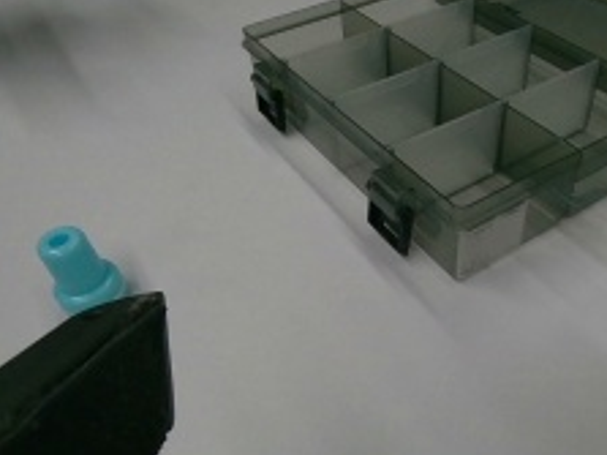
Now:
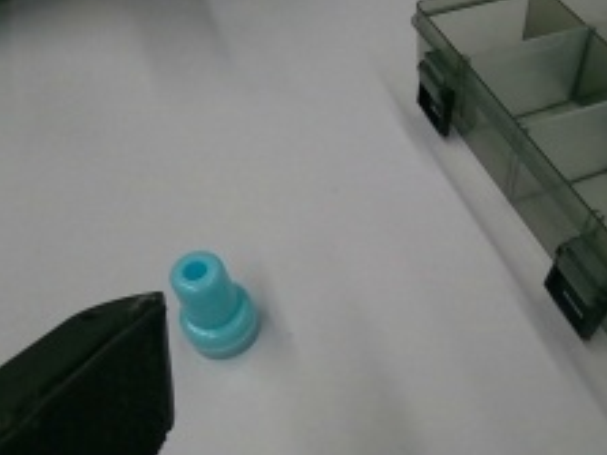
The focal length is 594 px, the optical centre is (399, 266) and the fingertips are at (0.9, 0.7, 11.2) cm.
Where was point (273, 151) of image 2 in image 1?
[135, 164]
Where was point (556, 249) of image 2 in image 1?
[366, 186]
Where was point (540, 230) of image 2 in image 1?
[359, 180]
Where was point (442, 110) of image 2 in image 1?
[275, 109]
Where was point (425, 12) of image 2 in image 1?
[253, 36]
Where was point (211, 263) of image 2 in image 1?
[73, 233]
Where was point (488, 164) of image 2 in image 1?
[319, 145]
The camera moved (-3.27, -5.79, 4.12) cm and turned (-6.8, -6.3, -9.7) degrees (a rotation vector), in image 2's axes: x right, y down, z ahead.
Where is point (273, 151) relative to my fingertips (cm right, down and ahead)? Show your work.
In image 1: (135, 164)
Lens distortion: small
Corrected for the turn = (135, 164) rotated by (6.8, 6.3, 9.7) degrees = (229, 58)
Shift in y = 58 - 151 = -93 px
Pixels from centre = 58 - 266 = -208 px
Depth = (focal length * move down - pixels from centre * move ahead) / shift = (594 * (-5.79) - (-208) * 4.12) / (-93) = (-3439.26 - (-856.96)) / (-93) = -2582.3 / (-93) = 27.8 cm
Right of the camera = (x - centre x) * depth / focal length = (273 - 399) * 27.8 / 594 = -5.9 cm
Down from the camera = (y - centre y) * depth / focal length = (151 - 266) * 27.8 / 594 = -5.4 cm
Offset = (right, down, depth) - fingertips = (-5.9, -5.4, 27.8) - (0.9, 0.7, 11.2) = (-6.8, -6.1, 16.6) cm
If I closed now, would that point be between the fingertips? no
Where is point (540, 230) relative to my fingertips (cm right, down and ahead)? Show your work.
In image 1: (359, 180)
Lens distortion: small
Corrected for the turn = (359, 180) rotated by (6.8, 6.3, 9.7) degrees = (445, 107)
Shift in y = 107 - 230 = -123 px
Pixels from centre = 107 - 266 = -159 px
Depth = (focal length * move down - pixels from centre * move ahead) / shift = (594 * (-5.79) - (-159) * 4.12) / (-123) = (-3439.26 - (-655.08)) / (-123) = -2784.18 / (-123) = 22.6 cm
Right of the camera = (x - centre x) * depth / focal length = (540 - 399) * 22.6 / 594 = 5.4 cm
Down from the camera = (y - centre y) * depth / focal length = (230 - 266) * 22.6 / 594 = -1.4 cm
Offset = (right, down, depth) - fingertips = (5.4, -1.4, 22.6) - (0.9, 0.7, 11.2) = (4.5, -2.1, 11.4) cm
If I closed now, would that point be between the fingertips? no
